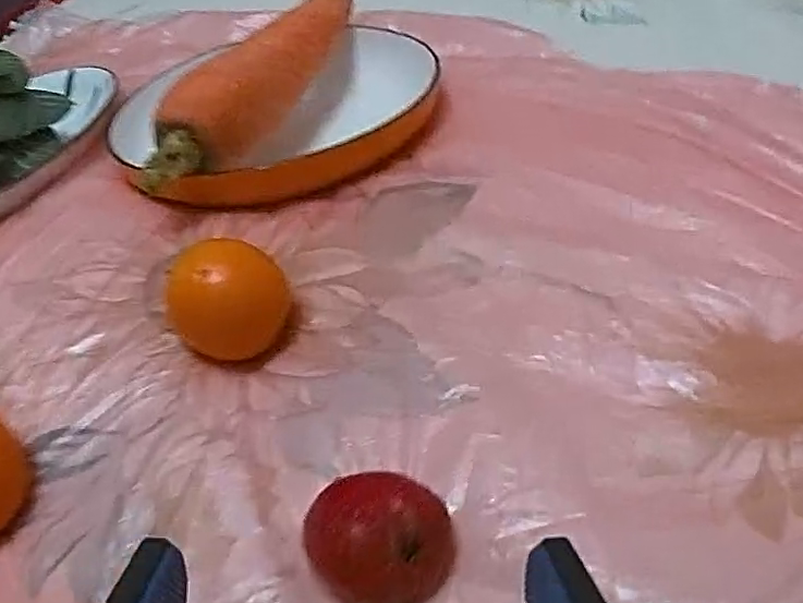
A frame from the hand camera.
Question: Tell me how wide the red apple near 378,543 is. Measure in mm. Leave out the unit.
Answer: 36

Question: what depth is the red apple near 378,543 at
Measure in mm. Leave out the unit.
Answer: 142

